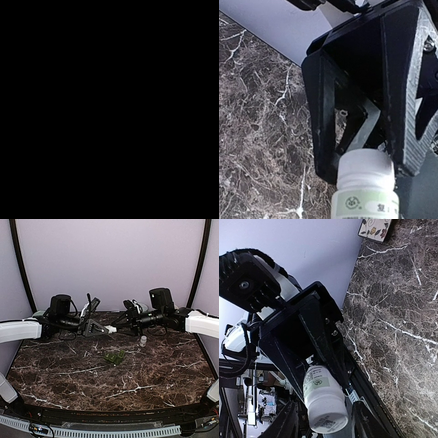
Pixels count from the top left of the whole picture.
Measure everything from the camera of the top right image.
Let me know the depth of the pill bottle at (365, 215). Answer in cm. Around 7.6 centimeters.
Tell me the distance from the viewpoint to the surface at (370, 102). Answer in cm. Around 16.2 centimeters.
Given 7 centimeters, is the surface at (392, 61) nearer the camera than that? No.
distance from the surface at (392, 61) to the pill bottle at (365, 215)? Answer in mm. Around 66 millimeters.
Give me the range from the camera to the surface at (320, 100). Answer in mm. Around 122 millimeters.
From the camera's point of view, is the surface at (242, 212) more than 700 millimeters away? No.
